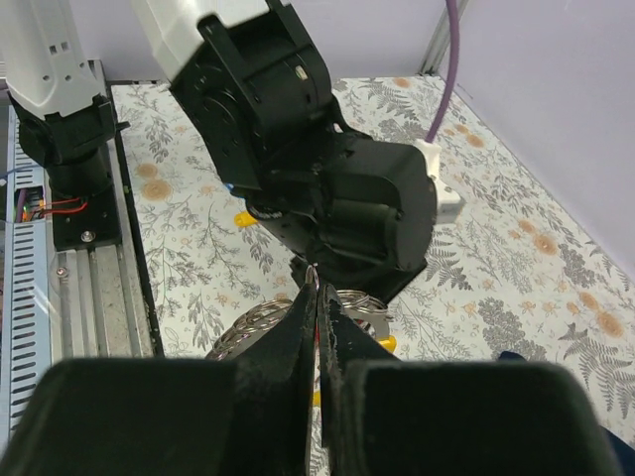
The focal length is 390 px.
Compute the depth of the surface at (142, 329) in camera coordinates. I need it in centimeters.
Maybe 41.0 centimetres.

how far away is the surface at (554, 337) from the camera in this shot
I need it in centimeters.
I'd say 52.5 centimetres.

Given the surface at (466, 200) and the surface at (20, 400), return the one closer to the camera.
The closer one is the surface at (20, 400).

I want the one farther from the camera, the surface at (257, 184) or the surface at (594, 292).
I think the surface at (594, 292).

